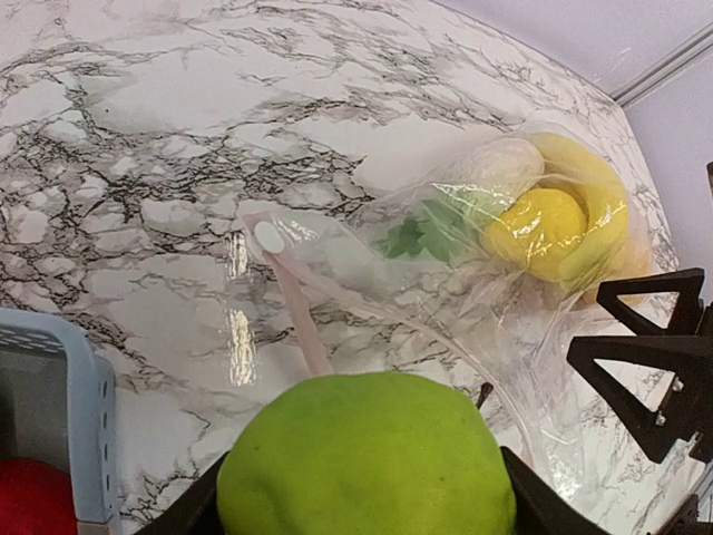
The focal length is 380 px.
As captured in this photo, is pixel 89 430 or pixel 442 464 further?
pixel 89 430

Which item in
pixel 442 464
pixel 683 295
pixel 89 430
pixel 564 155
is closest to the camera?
pixel 442 464

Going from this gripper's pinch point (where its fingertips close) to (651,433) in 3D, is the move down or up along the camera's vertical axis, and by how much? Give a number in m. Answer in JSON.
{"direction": "down", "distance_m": 0.023}

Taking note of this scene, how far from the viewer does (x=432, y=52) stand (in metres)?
0.34

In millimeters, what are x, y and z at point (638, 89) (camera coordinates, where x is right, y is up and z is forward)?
(555, 373, 553)

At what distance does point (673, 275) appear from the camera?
0.19 meters

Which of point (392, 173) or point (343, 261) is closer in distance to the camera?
point (343, 261)

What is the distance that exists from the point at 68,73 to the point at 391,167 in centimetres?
25.8

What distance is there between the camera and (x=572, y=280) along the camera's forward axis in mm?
240

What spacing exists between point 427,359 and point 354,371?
0.05m

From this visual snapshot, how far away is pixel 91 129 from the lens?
7.38 inches

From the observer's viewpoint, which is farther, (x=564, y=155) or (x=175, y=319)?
(x=564, y=155)

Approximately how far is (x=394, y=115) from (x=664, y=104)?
645 millimetres

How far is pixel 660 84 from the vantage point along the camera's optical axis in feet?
1.70

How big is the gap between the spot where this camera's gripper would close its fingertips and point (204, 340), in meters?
0.13

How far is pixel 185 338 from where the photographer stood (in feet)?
0.60

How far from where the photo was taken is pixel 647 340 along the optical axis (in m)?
0.14

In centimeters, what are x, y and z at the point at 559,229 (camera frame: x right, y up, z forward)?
(14.3, 3.4, 24.8)

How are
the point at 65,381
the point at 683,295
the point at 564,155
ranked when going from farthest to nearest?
the point at 564,155
the point at 683,295
the point at 65,381

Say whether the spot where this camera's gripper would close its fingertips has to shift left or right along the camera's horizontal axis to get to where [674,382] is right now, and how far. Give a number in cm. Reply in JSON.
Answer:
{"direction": "right", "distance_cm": 14.2}

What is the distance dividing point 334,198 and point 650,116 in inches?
28.25

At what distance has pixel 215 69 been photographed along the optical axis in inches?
9.30

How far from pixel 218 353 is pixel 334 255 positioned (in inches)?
3.62

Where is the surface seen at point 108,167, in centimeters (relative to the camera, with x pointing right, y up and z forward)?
(-15.5, 6.6, 18.7)

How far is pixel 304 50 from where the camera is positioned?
0.28m

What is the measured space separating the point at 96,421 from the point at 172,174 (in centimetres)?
16.0

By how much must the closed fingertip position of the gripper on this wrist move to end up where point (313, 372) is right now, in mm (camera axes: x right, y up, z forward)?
(-29, -2, 113)
